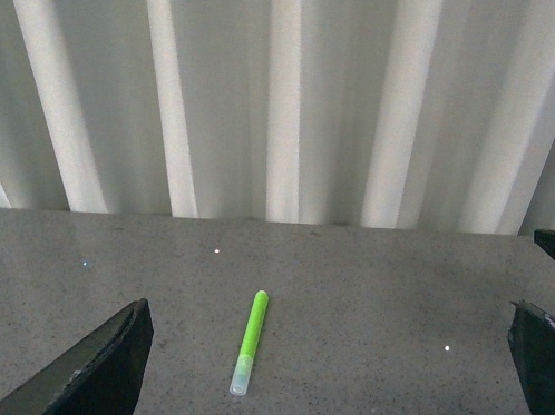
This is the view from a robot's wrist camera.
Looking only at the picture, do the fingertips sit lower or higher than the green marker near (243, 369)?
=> Higher
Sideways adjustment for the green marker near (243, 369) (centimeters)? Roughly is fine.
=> Left 5 centimeters
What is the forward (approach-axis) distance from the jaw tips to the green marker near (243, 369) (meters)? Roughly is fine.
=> About 0.22 meters
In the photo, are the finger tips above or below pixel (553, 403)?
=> Above
